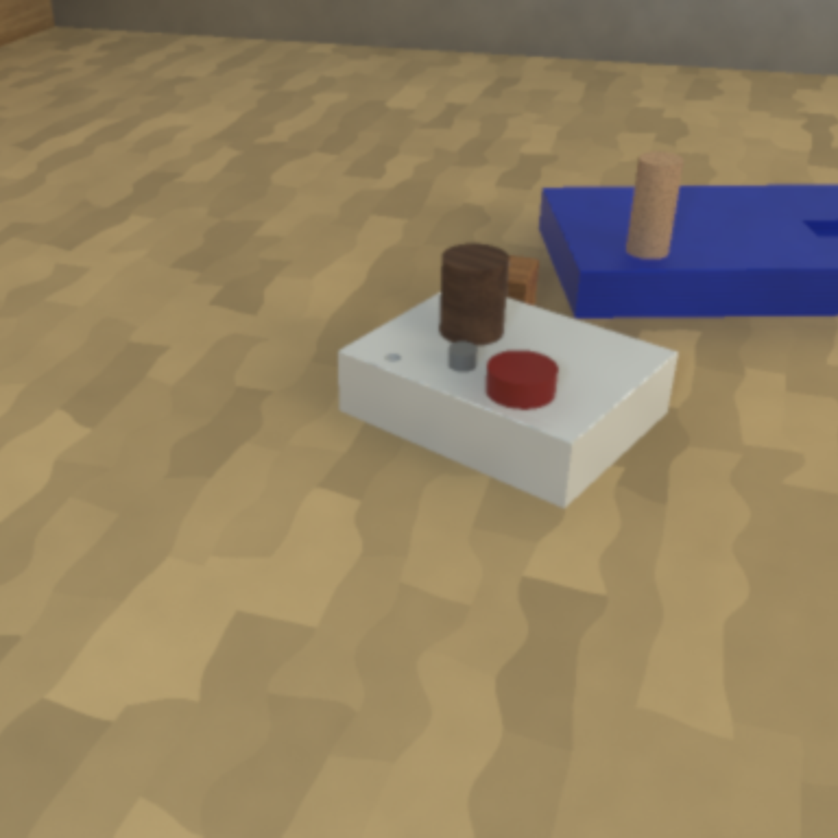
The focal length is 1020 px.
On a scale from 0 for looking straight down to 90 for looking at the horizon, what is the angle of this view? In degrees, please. 58°
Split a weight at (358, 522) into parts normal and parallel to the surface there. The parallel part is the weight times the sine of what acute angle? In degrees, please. 0°
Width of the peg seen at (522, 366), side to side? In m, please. 0.027 meters
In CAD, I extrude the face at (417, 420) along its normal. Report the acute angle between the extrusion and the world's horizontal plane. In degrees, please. 0°
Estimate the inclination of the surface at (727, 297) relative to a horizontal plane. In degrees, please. 90°
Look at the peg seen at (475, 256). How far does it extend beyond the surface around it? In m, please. 0.034 meters
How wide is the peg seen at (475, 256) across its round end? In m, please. 0.028 meters
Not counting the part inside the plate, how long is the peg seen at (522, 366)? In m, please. 0.011 meters
